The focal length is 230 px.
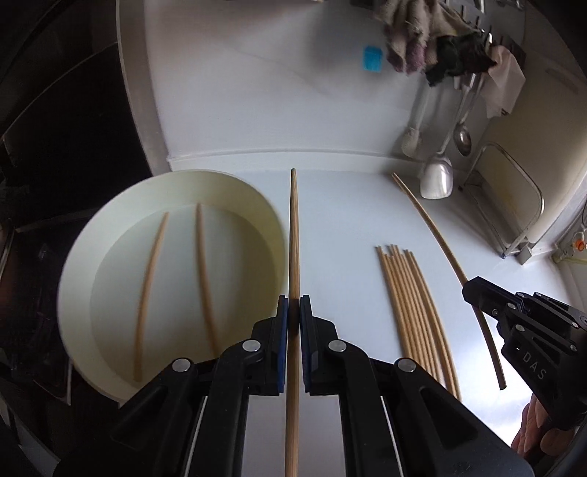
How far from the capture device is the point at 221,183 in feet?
0.932

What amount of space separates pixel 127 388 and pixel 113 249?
0.205 meters

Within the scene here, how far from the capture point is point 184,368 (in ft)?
0.198

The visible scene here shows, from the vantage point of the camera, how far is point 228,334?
8.22 inches

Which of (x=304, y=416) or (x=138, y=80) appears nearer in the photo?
(x=304, y=416)

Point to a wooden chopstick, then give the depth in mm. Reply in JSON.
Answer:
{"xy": [293, 228], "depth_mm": 165}

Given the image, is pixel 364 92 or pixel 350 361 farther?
pixel 364 92

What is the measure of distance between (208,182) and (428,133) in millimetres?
435

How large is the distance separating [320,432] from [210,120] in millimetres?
475

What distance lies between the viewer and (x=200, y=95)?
0.960 ft

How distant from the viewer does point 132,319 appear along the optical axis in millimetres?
203

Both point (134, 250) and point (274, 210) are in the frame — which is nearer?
point (274, 210)

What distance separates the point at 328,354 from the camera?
73 millimetres

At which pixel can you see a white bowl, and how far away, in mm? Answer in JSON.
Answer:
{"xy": [109, 235], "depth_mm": 253}

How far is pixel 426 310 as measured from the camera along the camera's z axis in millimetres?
258

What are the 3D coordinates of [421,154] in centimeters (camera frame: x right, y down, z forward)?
(27.8, -19.7, 40.5)

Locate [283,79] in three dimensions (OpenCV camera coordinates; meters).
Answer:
(-0.016, -0.268, 0.291)

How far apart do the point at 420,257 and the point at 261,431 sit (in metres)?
0.322

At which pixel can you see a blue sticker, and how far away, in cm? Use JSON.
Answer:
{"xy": [372, 59], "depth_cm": 21.7}

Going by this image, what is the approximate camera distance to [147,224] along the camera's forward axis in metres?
0.288
